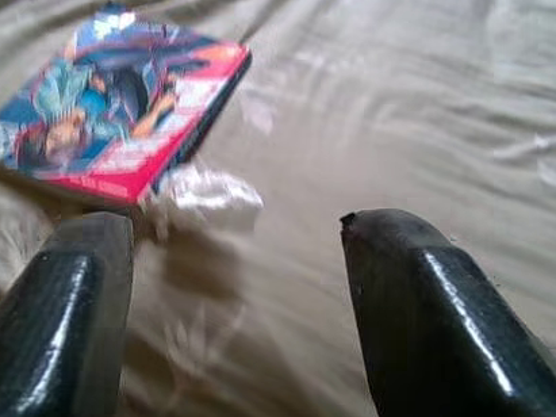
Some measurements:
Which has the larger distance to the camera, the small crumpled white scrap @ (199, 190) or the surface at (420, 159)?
The surface at (420, 159).
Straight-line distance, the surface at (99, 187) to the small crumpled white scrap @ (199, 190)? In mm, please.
72 mm.
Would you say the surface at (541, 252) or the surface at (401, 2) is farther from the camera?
The surface at (401, 2).
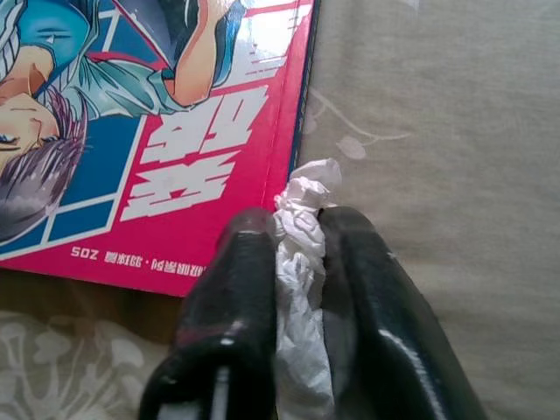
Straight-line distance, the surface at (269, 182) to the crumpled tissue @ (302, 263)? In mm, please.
26 mm.
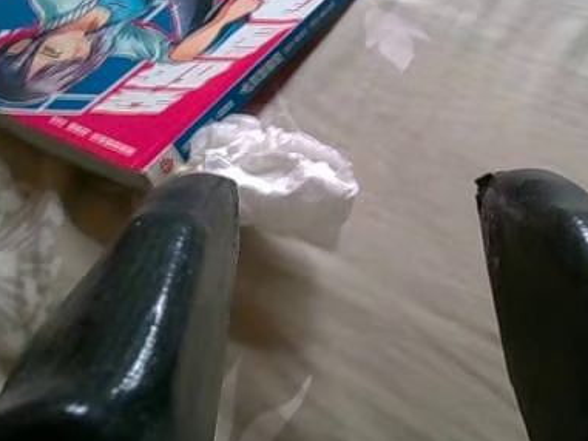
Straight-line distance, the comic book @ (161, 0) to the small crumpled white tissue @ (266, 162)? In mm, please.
132 mm.
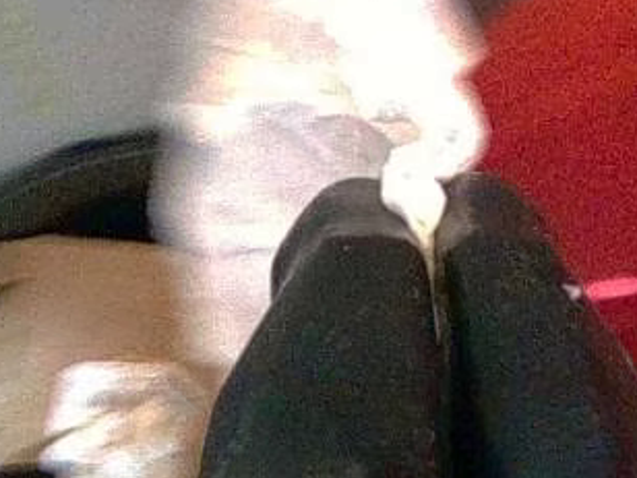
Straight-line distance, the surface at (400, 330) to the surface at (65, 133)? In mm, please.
443 mm.
